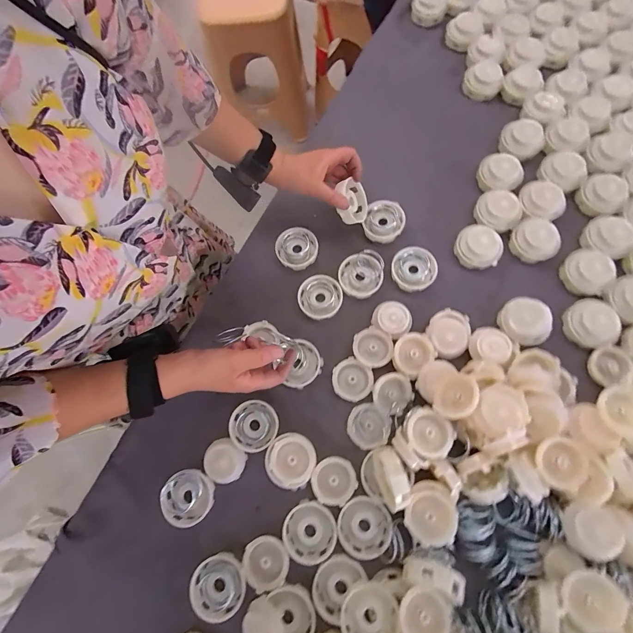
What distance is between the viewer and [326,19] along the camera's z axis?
0.990m

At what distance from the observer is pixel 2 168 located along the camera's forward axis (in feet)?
0.646

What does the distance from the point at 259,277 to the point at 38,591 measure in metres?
0.447

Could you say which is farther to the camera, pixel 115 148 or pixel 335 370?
pixel 335 370

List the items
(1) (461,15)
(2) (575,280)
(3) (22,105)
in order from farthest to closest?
(1) (461,15) > (2) (575,280) > (3) (22,105)

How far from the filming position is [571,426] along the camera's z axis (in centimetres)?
36.6

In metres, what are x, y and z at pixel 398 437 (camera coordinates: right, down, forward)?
(0.096, 0.142, 0.389)

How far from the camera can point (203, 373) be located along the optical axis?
323mm

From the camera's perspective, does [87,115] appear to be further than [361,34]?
No

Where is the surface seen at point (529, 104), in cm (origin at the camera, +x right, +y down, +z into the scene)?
(33.2, -33.0, 51.4)

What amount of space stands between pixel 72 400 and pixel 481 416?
394mm

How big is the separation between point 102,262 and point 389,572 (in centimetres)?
42.9

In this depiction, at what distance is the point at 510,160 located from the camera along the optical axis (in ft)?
1.575

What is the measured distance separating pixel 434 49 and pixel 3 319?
2.396 ft

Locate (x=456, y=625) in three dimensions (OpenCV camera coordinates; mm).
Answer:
(140, 309, 330)

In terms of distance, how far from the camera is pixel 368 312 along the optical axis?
1.528 ft

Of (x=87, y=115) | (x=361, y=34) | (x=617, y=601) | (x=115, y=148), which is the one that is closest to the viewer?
(x=87, y=115)

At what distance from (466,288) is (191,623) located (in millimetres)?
532

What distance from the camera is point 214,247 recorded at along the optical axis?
0.567m

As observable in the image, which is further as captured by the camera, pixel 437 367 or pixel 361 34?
pixel 361 34

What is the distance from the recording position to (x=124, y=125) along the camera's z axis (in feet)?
0.777

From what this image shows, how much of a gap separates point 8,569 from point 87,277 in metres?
0.900

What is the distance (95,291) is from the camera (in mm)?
247
